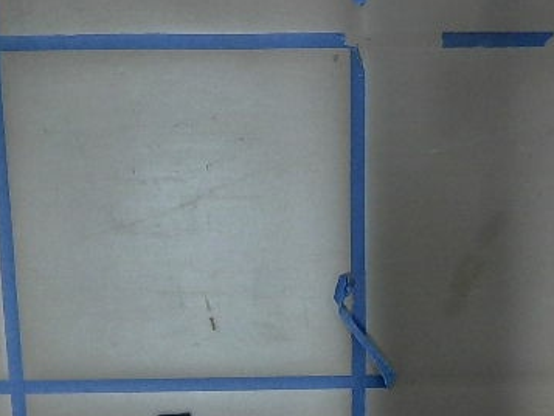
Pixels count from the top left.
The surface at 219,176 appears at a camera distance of 49 cm.
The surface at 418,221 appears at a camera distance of 48 cm.
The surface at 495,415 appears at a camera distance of 51 cm.
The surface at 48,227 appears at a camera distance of 51 cm.
